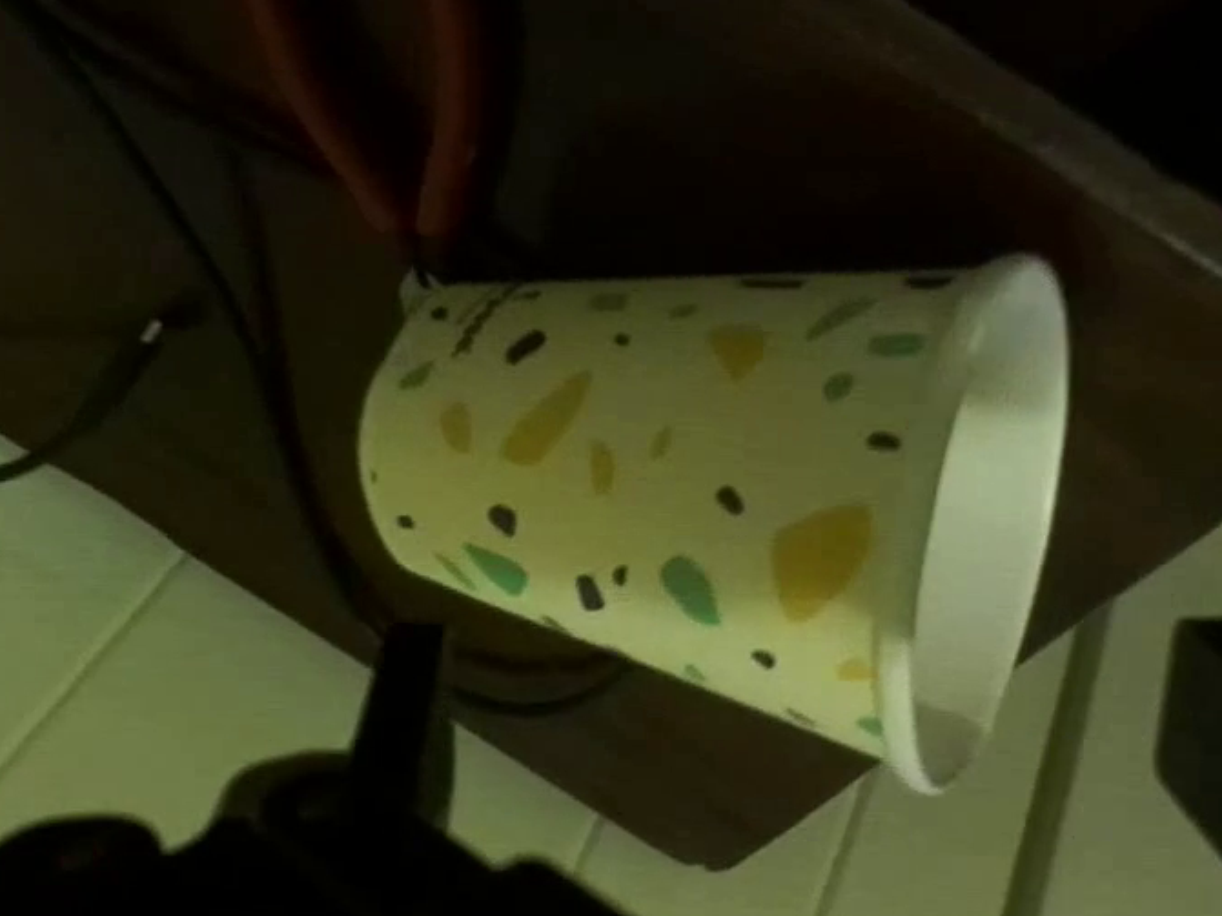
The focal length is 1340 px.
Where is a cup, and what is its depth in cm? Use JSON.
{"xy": [671, 492], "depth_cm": 21.6}
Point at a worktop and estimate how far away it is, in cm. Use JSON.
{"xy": [703, 783], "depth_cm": 39.2}
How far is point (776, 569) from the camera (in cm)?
20.5
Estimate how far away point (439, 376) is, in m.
0.25
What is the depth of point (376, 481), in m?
0.26
